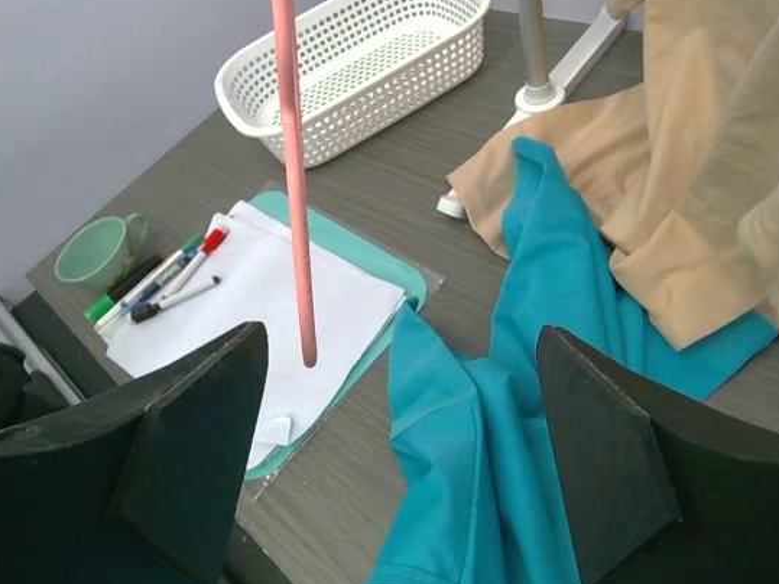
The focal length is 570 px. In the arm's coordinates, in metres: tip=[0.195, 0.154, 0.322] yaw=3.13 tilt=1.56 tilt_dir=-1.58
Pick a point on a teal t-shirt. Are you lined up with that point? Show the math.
Teal t-shirt: at (523, 356)
Going straight down, the gripper lands at: (527, 552)
Gap right in the image ≈ 0.011 m
Gap up in the image ≈ 0.145 m
Image right, in the arm's axes = (cos(yaw), sin(yaw)) = (cos(3.13), sin(3.13)) = (-1.000, 0.012)
Image up, in the arm's axes = (-sin(yaw), cos(yaw)) = (-0.012, -1.000)
Move = gap right * image right + gap up * image up = 0.011 * (-1.000, 0.012) + 0.145 * (-0.012, -1.000) = (-0.013, -0.145) m
New position = tip + move = (0.195, 0.154) + (-0.013, -0.145) = (0.182, 0.009) m
Length of the move = sqrt((-0.013)^2 + (-0.145)^2) = 0.146 m
Lined up (within 0.02 m)? 0.146 >= 0.02, so no
